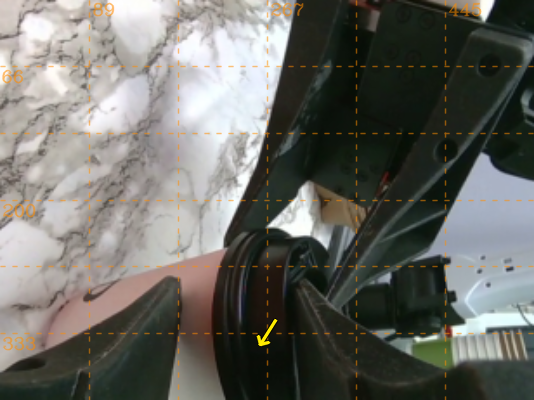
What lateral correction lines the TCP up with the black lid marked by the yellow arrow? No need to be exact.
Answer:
right 0.01 m
